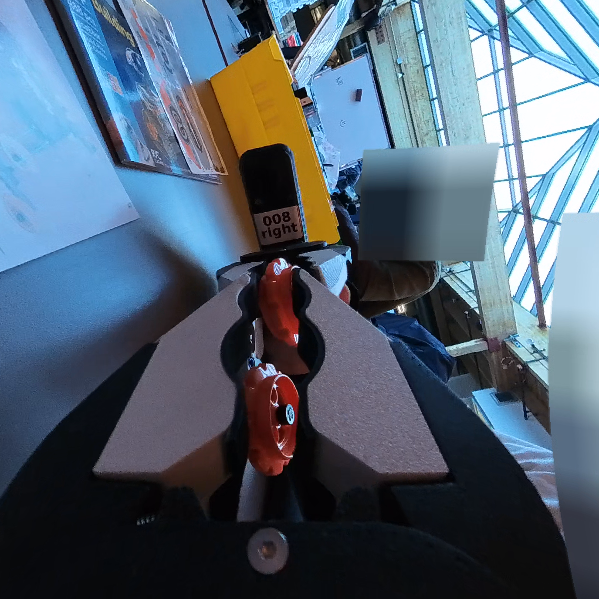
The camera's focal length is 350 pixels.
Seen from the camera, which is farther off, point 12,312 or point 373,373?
point 12,312
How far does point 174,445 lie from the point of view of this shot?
roughly 0.067 m
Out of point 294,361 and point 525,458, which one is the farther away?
point 525,458
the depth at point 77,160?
roughly 0.170 m
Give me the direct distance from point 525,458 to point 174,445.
roughly 0.420 m
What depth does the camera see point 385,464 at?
roughly 0.066 m
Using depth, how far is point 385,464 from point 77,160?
roughly 0.192 m
